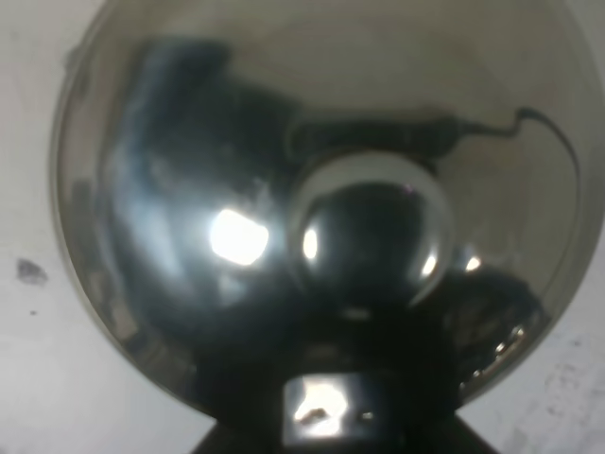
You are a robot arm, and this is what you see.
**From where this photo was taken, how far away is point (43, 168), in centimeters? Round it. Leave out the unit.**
19

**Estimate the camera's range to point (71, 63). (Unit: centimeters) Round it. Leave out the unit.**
18

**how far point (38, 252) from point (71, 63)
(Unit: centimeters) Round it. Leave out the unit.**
6

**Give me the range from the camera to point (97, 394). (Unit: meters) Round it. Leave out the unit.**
0.21

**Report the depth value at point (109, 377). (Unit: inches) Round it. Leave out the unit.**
8

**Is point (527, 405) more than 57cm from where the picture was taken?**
No.

